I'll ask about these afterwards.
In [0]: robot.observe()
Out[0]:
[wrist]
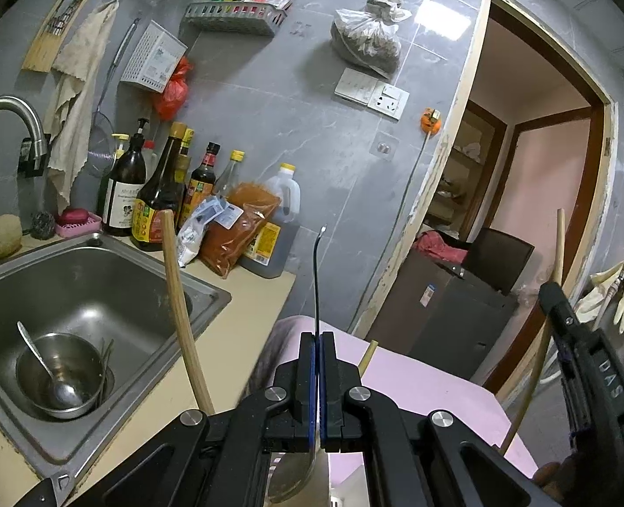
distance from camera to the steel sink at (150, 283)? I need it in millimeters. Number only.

432

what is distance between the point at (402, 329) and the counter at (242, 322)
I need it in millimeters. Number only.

1047

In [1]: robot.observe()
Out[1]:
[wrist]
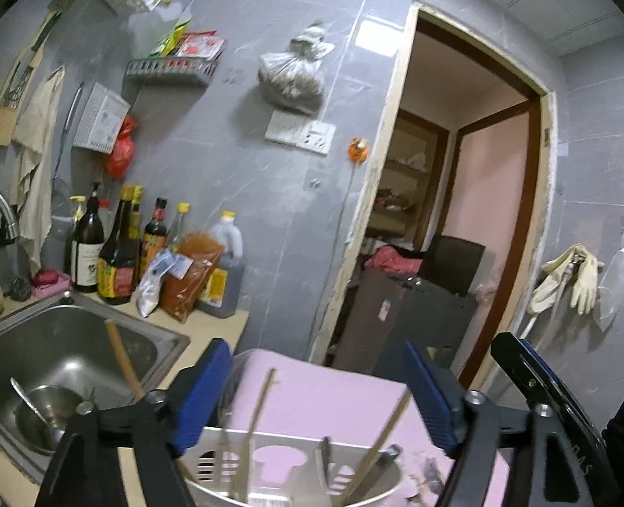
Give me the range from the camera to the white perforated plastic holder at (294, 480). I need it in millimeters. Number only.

192

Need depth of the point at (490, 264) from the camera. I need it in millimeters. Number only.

1177

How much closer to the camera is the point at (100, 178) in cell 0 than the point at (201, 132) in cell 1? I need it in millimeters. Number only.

178

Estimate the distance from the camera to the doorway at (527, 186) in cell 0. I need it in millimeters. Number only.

1248

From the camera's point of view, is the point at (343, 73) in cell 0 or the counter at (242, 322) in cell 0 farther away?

point at (343, 73) in cell 0

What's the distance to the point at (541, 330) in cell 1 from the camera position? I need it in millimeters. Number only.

709

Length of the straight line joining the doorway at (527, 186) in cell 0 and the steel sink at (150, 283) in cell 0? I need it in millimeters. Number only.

1898

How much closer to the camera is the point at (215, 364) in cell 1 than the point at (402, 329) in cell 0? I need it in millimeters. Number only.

1148

